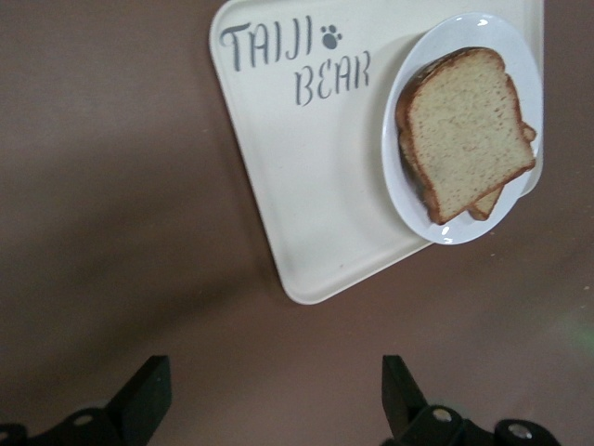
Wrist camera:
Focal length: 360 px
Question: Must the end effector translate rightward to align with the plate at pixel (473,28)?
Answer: yes

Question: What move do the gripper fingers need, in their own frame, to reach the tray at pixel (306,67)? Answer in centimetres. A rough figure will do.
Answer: right: 2, up: 18, forward: 15

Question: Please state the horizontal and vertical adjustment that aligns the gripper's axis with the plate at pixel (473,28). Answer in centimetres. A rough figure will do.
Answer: right: 18, up: 24

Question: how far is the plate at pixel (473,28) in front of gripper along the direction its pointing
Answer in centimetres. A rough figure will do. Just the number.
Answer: 20

